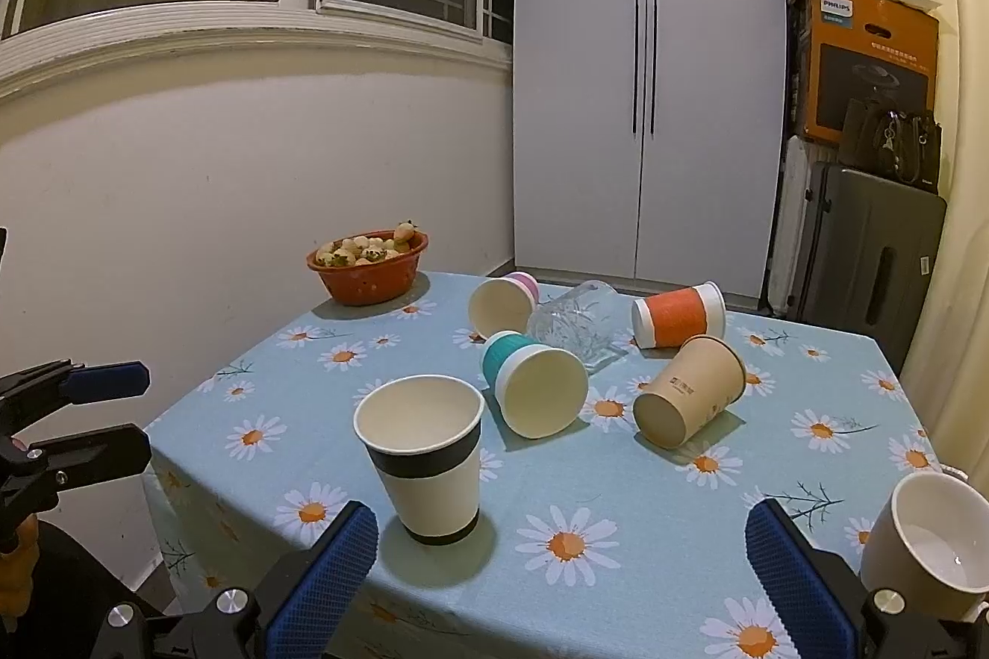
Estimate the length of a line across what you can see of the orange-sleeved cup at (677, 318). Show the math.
Physical span ≈ 10.5 cm
Edge pixels: (632, 329), (726, 308)
Span in pixels = √((726 - 632)² + (329 - 308)²) = 96 px
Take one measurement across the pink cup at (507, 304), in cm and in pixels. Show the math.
Physical span ≈ 8.1 cm
Edge pixels: (468, 311), (538, 299)
Span in pixels = √((538 - 468)² + (311 - 299)²) = 71 px
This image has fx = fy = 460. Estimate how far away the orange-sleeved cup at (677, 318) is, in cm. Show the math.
Distance = focal length × physical span / span in pixels = 460 × 10.5 / 96 = 50.3 cm
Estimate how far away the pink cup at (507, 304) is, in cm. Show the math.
Distance = focal length × physical span / span in pixels = 460 × 8.1 / 71 = 52.5 cm
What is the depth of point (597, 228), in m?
1.73
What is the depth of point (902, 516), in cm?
23.4
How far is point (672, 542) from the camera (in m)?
0.28
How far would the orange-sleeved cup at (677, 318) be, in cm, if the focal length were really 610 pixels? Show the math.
Distance = focal length × physical span / span in pixels = 610 × 10.5 / 96 = 66.7 cm
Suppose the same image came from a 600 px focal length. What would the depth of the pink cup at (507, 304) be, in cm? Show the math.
Distance = focal length × physical span / span in pixels = 600 × 8.1 / 71 = 68.5 cm
